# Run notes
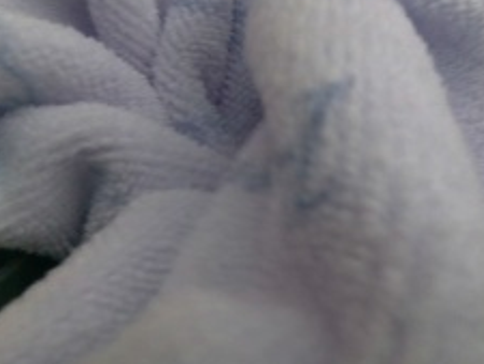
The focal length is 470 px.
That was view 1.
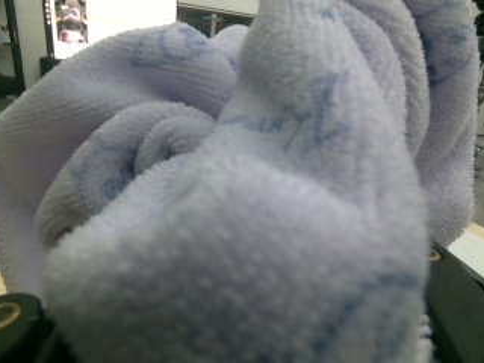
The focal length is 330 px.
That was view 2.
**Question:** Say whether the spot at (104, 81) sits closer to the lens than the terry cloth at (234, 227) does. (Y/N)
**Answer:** N

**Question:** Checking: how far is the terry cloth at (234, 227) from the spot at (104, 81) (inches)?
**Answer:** Between the terry cloth at (234, 227) and the spot at (104, 81), the distance is 2.3 inches.

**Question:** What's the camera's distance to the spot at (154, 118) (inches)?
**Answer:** From where the picture was taken, the spot at (154, 118) is about 3.1 inches away.

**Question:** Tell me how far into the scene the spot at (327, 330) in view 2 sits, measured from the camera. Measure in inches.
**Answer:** The distance from the camera to the spot at (327, 330) in view 2 comes out to 2.0 inches.

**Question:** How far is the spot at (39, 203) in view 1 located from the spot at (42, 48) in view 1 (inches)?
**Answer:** In the real scene, the spot at (39, 203) in view 1 and the spot at (42, 48) in view 1 are separated by 1.0 inches, point to point.

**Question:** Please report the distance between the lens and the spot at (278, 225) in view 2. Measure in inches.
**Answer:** From the lens, the spot at (278, 225) in view 2 is about 2.0 inches away.

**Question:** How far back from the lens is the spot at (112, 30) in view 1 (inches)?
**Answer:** Seen from the camera, the spot at (112, 30) in view 1 lies at a depth of 3.3 inches.

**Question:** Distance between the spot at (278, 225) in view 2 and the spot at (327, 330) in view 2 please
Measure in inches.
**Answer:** Measured in 3D, the distance from the spot at (278, 225) in view 2 to the spot at (327, 330) in view 2 is 0.7 inches.

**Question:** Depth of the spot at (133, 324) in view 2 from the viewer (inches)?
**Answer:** Measured from the camera, the spot at (133, 324) in view 2 is 2.0 inches away.

